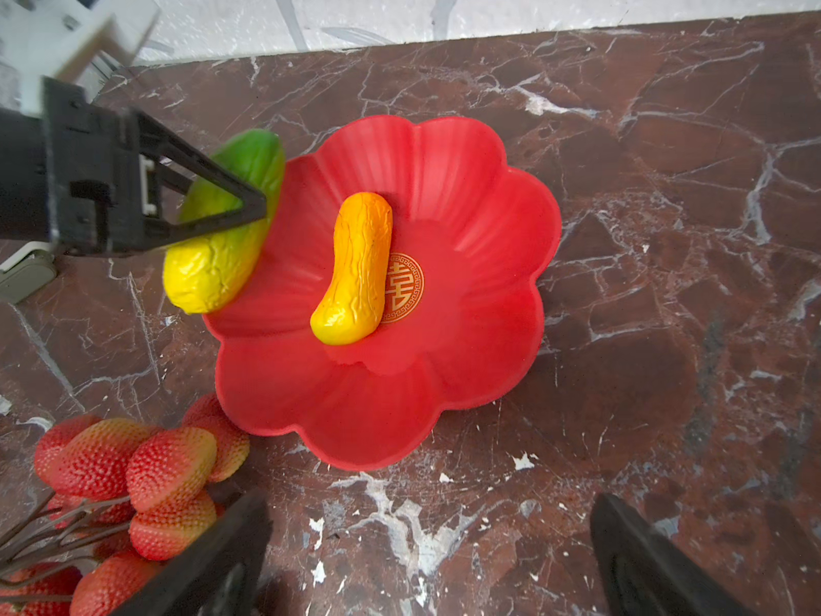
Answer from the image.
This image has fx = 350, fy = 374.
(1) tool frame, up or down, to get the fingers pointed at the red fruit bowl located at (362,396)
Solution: For pointing at the red fruit bowl located at (362,396), the required vertical shift in the end effector's frame is down.
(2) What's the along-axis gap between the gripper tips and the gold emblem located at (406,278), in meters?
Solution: 0.200 meters or so.
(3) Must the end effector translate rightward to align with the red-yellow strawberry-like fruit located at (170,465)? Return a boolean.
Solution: false
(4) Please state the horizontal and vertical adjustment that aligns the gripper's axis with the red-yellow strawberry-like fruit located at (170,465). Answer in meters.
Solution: The gripper should go 0.125 meters left and 0.054 meters down.
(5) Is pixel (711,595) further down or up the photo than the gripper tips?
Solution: Pixel (711,595) is further down in the photo.
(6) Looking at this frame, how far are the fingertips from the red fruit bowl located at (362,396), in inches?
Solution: roughly 5.8 inches
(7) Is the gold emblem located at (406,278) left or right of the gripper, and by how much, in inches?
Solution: Probably 0.5 inches left.
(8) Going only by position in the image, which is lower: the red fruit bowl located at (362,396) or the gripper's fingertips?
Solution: The gripper's fingertips are lower in the image.
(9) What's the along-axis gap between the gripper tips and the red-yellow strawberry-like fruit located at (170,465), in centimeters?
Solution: 6.0 centimeters forward.
